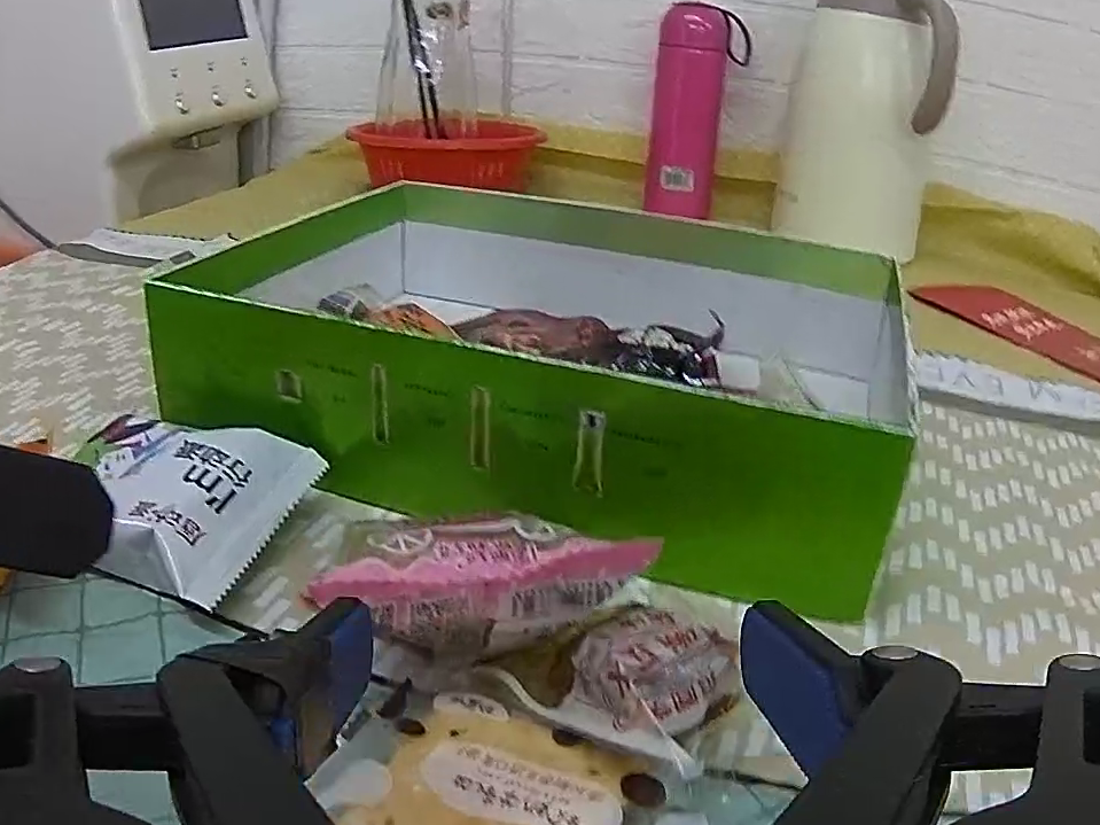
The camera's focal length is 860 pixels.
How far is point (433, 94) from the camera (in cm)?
73.9
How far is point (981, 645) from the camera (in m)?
0.241
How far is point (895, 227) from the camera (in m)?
0.672
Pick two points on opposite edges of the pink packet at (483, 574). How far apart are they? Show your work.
Real size ≈ 3.4 cm
Edge pixels: (481, 516), (488, 654)
Size in the image = √((488 - 481)² + (654 - 516)²) = 138 px
